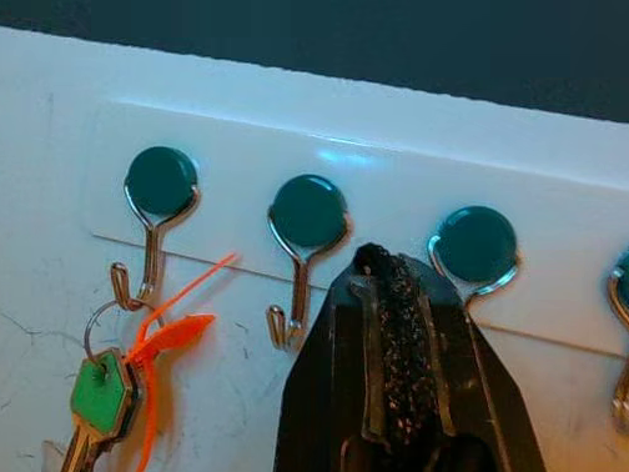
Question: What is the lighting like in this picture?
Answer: Cool and bluish, with a warmer tint towards the bottom

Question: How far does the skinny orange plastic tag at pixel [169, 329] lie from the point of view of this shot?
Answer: Approximately 13.9 centimeters

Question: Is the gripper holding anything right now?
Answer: No, its dark jaws don't appear to be holding anything.

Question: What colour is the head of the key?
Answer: Green

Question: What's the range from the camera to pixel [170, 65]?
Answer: Approximately 15.0 centimeters

